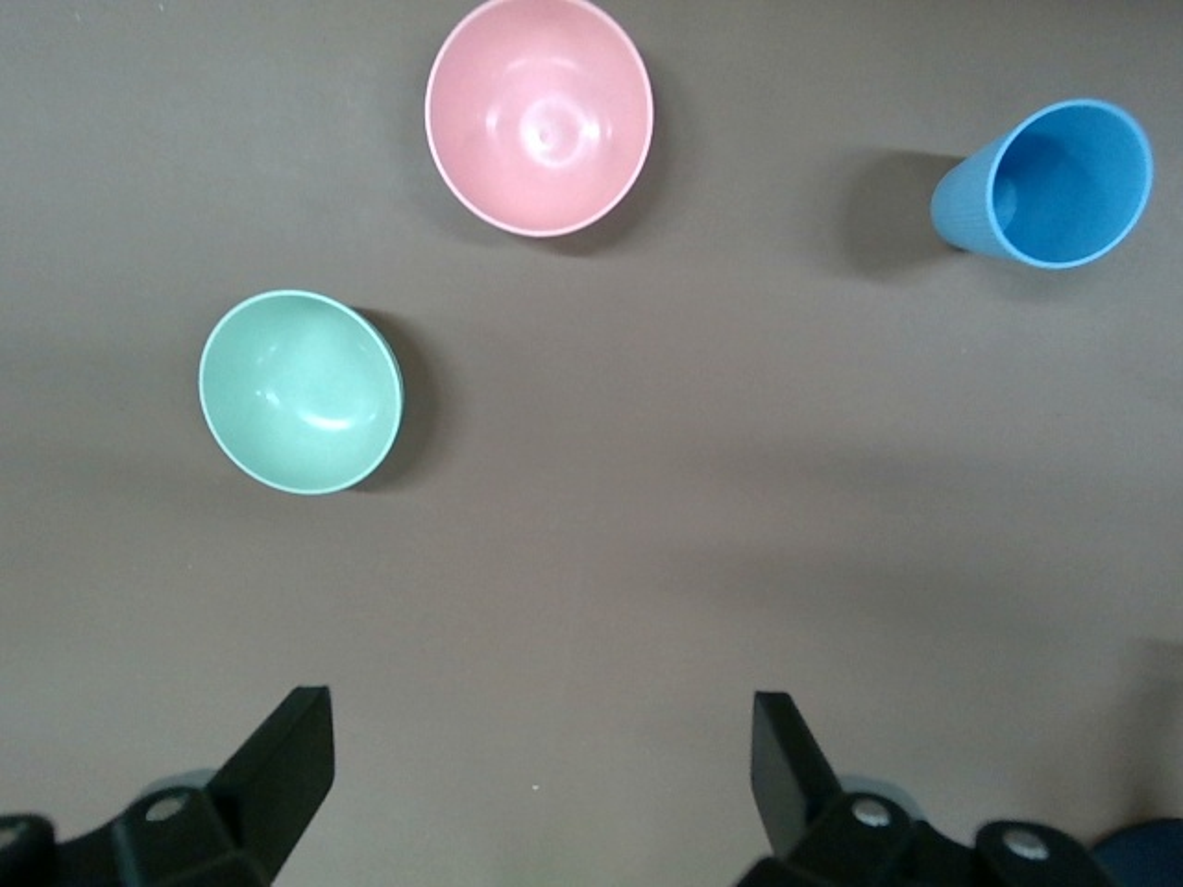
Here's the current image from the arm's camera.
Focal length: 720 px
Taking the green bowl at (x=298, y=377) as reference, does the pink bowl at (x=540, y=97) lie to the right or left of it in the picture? right
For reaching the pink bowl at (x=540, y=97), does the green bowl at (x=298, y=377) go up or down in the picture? up
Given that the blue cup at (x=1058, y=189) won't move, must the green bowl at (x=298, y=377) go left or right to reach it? right
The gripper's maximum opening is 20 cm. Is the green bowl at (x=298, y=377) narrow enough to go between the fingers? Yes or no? yes
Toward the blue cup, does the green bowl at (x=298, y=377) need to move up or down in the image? up
